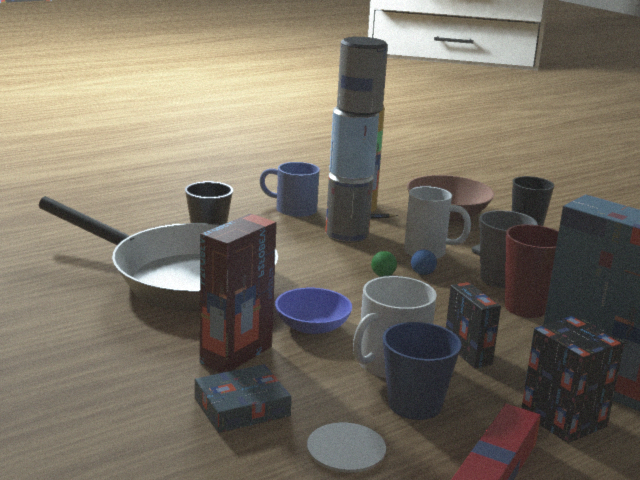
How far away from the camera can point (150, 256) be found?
1.440 m

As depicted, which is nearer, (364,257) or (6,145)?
(364,257)

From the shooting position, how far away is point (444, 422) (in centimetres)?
108.4

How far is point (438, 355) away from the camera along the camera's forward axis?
3.672 ft

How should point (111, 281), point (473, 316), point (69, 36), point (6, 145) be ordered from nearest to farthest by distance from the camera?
point (473, 316)
point (111, 281)
point (6, 145)
point (69, 36)

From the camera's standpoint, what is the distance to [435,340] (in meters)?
1.119

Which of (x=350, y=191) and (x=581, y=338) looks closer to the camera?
(x=581, y=338)

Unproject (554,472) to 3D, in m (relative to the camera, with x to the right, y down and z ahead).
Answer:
(0.252, 0.250, 1.008)

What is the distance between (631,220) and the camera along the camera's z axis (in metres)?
1.086

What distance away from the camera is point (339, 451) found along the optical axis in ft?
3.331

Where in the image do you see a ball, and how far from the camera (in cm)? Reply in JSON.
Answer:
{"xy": [384, 264], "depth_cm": 141.7}

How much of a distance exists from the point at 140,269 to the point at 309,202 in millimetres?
366

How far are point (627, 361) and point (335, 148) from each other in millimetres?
593

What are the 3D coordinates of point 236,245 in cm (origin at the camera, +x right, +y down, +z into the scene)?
(-9.8, 0.6, 110.1)

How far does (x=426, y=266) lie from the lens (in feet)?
4.699

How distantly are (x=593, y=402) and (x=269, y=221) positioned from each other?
1.429 ft

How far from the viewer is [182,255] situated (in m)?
1.466

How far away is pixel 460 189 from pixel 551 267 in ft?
1.540
